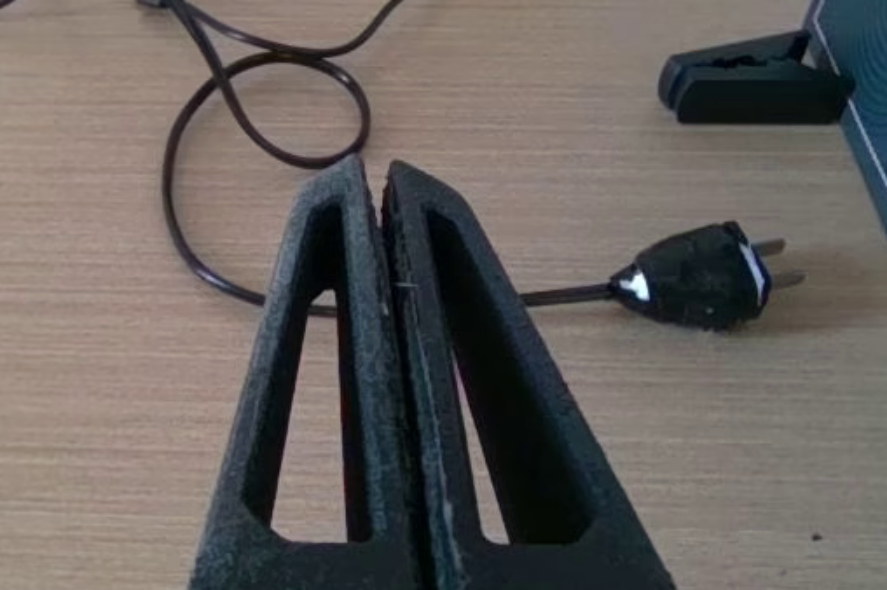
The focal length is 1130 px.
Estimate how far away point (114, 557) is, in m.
0.287
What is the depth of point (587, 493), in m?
0.085
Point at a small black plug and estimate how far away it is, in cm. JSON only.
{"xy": [701, 283], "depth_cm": 32.1}
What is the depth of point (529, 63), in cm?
41.9
